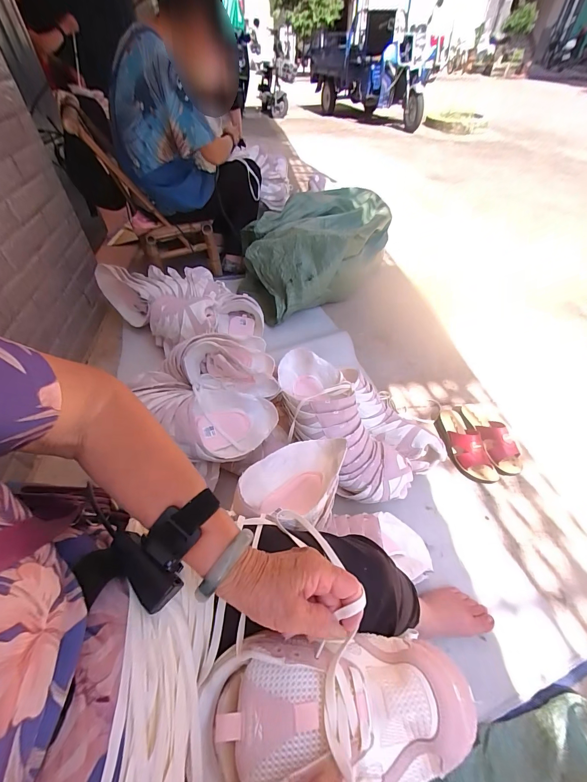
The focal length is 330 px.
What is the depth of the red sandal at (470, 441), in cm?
89.9
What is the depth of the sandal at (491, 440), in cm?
92.7
